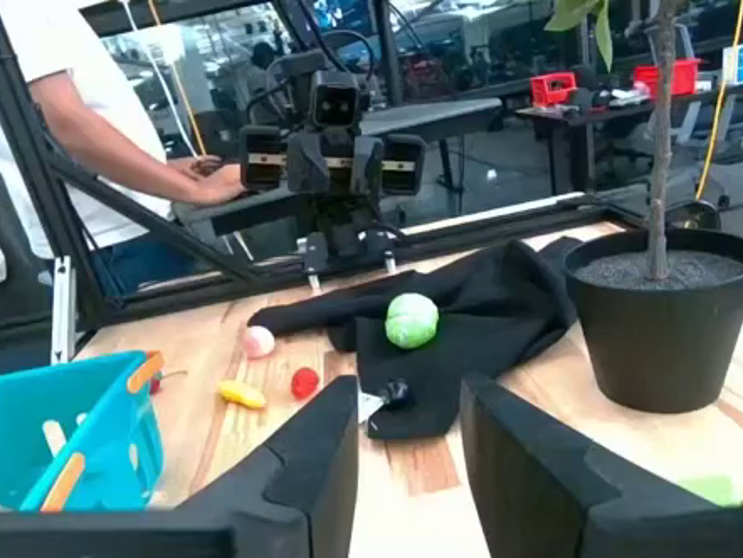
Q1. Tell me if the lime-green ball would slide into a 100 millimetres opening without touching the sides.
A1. Yes

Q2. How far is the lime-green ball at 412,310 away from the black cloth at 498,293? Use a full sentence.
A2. The distance separating the lime-green ball at 412,310 and the black cloth at 498,293 is roughly 94 millimetres.

